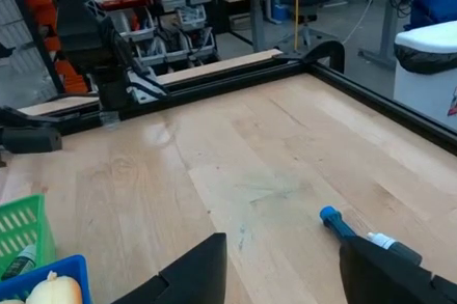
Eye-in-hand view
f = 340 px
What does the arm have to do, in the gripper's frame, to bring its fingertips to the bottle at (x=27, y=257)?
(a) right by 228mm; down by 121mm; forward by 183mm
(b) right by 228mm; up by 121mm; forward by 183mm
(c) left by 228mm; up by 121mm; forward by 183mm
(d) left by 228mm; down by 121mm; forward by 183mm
(d)
